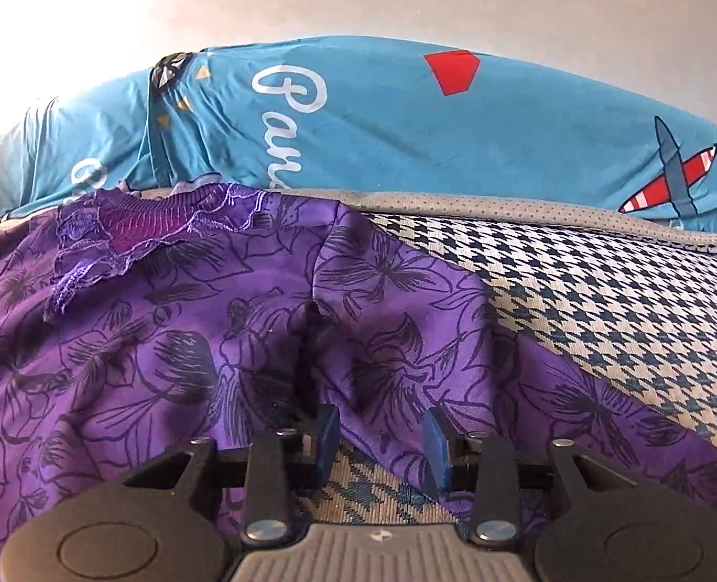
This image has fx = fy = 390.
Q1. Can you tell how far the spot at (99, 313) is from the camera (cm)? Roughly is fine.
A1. 26 centimetres or so.

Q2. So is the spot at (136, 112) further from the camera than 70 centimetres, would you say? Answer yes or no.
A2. No

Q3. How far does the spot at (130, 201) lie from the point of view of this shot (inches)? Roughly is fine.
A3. That's 14 inches.

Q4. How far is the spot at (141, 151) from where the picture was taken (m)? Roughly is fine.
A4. 0.40 metres, roughly.

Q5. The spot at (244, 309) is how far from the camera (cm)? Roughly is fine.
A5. Maybe 25 centimetres.

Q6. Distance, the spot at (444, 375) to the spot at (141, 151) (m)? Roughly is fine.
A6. Roughly 0.43 metres in a straight line.

